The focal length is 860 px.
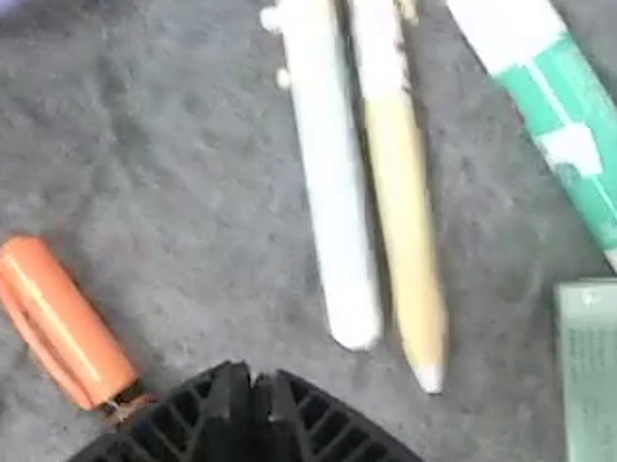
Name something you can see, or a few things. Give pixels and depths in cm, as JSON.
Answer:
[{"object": "orange-capped black marker", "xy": [65, 329], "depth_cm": 18.9}, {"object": "green-and-white glue stick", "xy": [575, 136], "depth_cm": 19.1}]

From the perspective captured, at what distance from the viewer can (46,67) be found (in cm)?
20.7

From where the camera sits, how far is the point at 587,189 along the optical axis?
7.60 inches

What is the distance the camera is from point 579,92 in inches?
7.49

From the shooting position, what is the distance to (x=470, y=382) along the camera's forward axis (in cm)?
20.1

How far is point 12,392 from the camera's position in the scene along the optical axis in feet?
0.660

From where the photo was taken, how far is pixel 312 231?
0.204 meters

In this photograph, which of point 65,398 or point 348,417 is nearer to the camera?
point 348,417

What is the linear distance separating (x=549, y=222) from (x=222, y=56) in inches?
3.44

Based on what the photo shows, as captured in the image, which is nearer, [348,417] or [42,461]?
[348,417]

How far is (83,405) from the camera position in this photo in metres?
0.191

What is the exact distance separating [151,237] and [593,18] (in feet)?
0.386

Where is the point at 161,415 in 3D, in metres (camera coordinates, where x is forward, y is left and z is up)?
(0.118, 0.020, -0.025)

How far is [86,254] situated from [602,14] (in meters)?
0.136

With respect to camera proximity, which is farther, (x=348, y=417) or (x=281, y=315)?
(x=281, y=315)

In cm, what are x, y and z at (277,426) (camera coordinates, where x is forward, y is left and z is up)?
(11.8, 0.4, -2.7)

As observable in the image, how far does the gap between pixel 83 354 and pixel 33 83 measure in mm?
67

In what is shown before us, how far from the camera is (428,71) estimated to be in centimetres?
20.7
